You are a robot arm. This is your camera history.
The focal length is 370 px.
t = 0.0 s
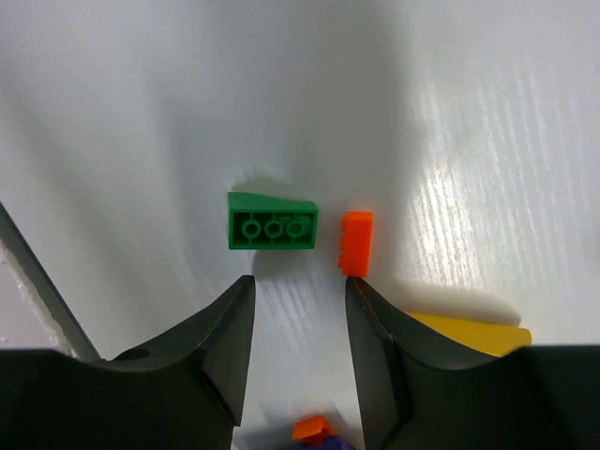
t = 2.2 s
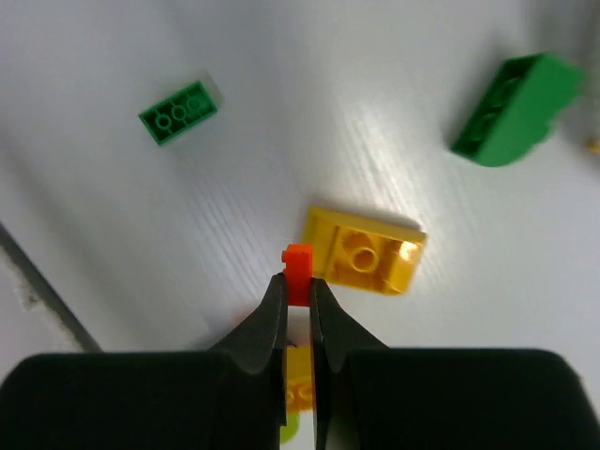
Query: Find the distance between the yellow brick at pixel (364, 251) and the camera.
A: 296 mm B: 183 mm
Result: B
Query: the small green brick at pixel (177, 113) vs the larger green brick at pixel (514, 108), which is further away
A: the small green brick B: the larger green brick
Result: A
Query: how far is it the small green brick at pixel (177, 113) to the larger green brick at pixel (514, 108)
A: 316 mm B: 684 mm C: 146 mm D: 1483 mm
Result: C
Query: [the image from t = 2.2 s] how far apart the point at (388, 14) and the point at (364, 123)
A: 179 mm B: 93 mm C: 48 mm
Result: C
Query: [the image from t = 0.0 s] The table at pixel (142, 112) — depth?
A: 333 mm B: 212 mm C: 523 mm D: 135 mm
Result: D
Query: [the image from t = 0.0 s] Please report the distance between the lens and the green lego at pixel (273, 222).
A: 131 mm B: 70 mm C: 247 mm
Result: A
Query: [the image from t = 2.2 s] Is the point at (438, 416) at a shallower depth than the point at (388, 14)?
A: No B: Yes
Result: B
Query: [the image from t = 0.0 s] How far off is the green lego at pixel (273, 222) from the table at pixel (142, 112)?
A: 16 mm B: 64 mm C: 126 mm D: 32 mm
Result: B
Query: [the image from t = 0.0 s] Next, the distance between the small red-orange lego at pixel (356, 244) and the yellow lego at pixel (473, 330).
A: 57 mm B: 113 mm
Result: A
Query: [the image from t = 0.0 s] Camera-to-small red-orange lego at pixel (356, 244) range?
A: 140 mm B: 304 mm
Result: A
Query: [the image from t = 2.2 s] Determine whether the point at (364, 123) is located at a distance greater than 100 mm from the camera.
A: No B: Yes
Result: B
